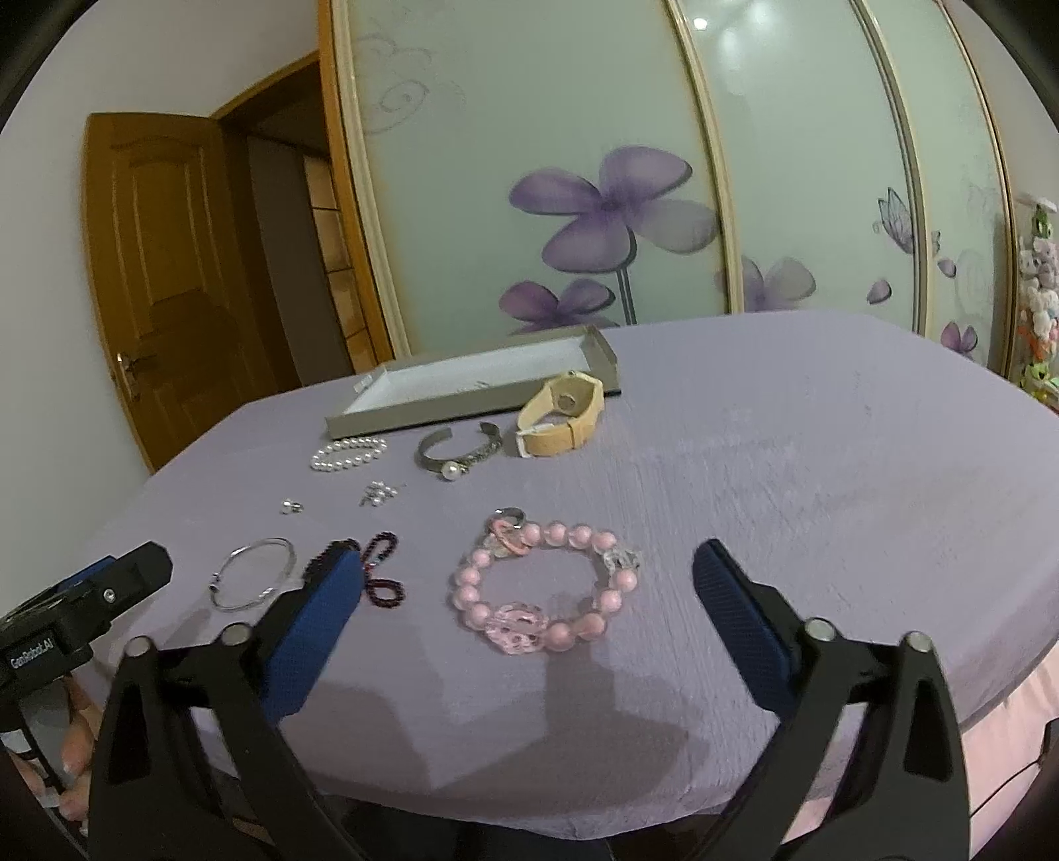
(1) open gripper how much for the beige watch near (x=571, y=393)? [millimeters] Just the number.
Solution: 60
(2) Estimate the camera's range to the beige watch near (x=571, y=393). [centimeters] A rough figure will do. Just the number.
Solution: 33
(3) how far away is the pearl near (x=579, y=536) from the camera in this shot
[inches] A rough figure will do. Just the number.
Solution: 8
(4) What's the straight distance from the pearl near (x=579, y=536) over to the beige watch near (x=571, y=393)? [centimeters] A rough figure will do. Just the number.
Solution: 15
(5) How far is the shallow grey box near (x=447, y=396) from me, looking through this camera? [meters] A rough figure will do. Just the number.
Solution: 0.36
